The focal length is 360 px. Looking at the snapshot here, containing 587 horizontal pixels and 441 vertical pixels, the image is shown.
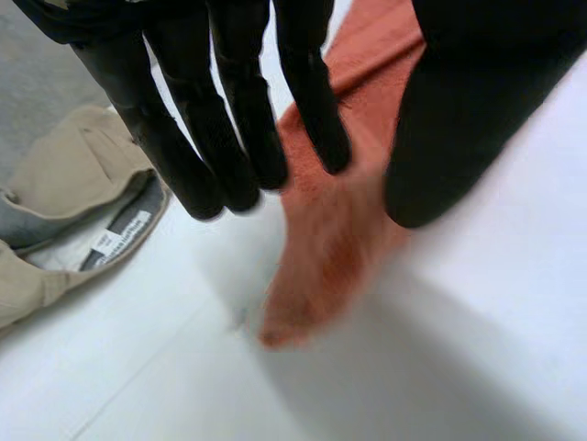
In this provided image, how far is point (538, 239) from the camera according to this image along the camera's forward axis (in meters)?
0.162

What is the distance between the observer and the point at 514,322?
0.148 m

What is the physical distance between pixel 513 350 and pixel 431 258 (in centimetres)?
5.1

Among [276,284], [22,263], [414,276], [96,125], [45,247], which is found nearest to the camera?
[414,276]

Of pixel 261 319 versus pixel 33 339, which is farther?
pixel 33 339

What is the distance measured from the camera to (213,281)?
0.237 meters

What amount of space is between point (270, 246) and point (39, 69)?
55.9 centimetres

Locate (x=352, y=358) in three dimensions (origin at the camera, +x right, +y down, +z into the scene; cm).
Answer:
(2.7, 6.3, 16.7)

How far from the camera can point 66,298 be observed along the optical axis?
11.74 inches

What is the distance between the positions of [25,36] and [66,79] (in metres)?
0.072

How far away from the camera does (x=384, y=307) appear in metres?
0.173

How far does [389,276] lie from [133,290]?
191mm

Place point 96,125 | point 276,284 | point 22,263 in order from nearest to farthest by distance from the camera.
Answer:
point 276,284 < point 22,263 < point 96,125

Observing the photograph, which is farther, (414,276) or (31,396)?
(31,396)

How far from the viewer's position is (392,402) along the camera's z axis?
0.150 meters

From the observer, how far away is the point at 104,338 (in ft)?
0.827

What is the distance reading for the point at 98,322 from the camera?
264mm

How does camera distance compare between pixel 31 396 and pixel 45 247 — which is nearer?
pixel 31 396

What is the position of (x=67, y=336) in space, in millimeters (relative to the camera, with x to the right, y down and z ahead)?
(-173, 86, 271)

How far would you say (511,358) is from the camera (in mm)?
142

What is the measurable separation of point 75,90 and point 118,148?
0.310 metres

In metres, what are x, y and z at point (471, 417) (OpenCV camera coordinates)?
(0.068, 0.074, 0.137)

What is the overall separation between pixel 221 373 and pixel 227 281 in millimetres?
57
